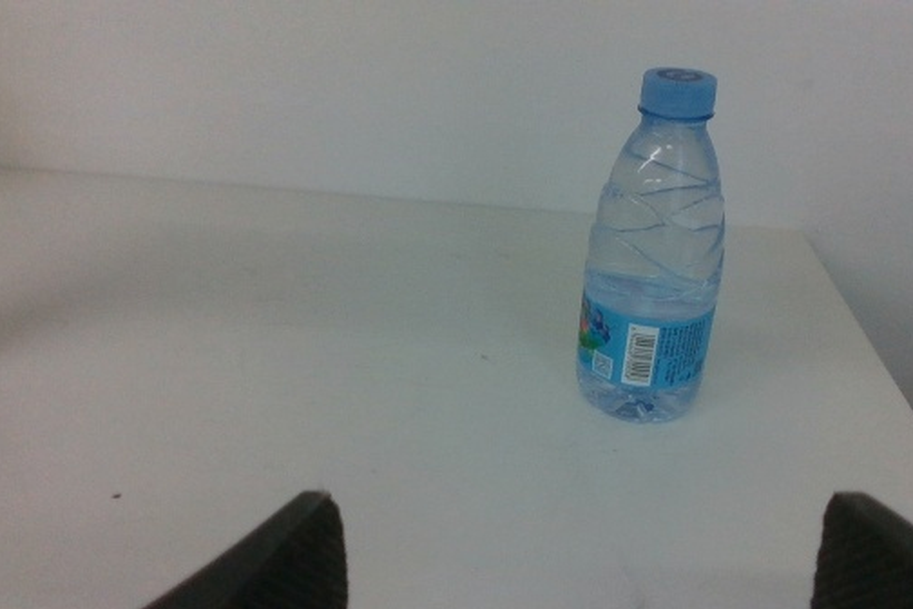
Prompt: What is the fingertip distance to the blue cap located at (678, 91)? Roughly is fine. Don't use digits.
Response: Twenty-seven centimetres.

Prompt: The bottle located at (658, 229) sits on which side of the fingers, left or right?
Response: Right.

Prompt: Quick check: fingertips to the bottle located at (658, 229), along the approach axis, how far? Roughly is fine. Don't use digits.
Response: Twenty-six centimetres.

